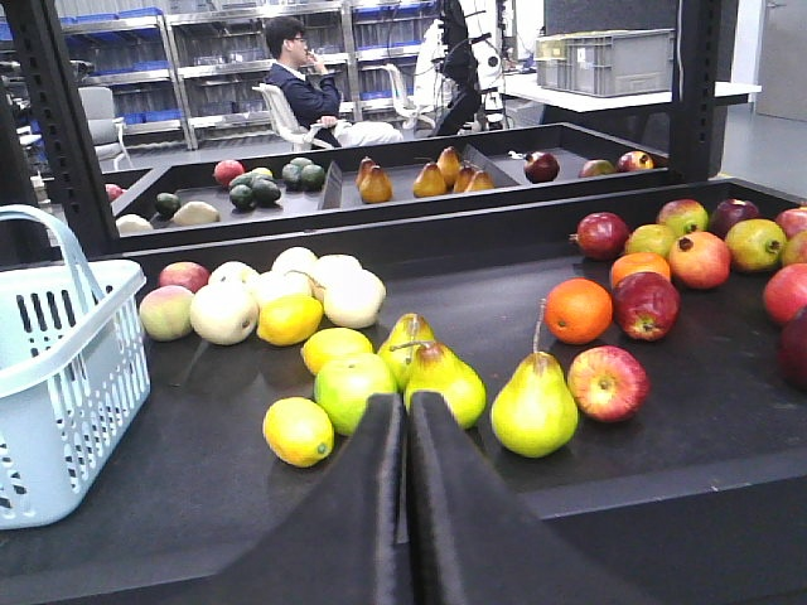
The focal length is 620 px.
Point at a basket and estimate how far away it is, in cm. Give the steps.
Position in the image: (73, 372)
Endpoints: (75, 237), (75, 507)
Apparent size = 507 − 237 = 270 px
Actual size ≈ 22.8 cm
Distance = focal length × actual size / apparent size = 620 × 22.8 / 270 = 52.4 cm
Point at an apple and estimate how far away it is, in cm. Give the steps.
Position in the image: (609, 383)
Endpoints: (591, 348), (626, 418)
Apparent size = √((626 − 591)² + (418 − 348)²) = 78 px
Actual size ≈ 6.7 cm
Distance = focal length × actual size / apparent size = 620 × 6.7 / 78 = 53.3 cm
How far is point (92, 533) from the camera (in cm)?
51.3
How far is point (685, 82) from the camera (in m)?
1.075
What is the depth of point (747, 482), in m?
0.400
